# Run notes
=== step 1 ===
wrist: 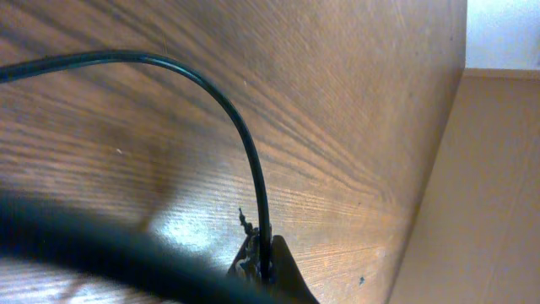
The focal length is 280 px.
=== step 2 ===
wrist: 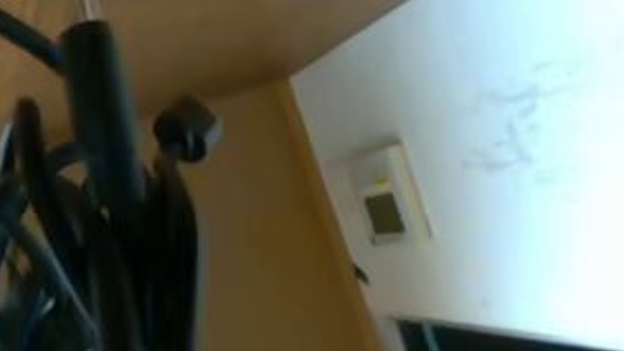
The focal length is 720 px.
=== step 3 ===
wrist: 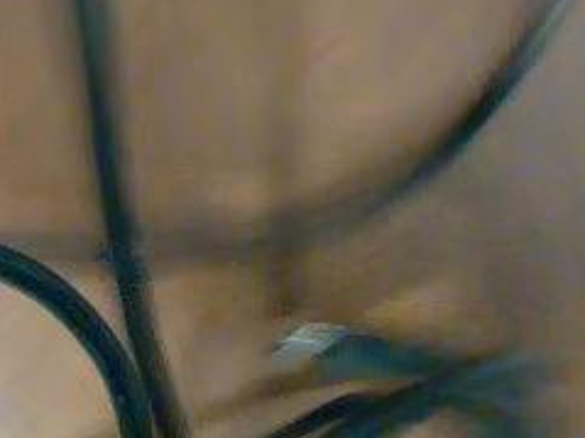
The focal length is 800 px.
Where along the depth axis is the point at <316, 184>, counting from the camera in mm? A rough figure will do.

About 144 millimetres

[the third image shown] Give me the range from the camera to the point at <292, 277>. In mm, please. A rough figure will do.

About 146 millimetres

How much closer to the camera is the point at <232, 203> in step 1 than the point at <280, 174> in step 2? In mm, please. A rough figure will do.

910 millimetres

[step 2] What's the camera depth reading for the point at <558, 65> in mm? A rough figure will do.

About 642 millimetres

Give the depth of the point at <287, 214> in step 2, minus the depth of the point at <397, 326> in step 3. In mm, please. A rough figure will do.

892 millimetres

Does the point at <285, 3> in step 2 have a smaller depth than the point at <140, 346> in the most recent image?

No

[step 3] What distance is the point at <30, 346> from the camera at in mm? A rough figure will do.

About 122 millimetres

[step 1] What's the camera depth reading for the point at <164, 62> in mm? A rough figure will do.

About 102 millimetres

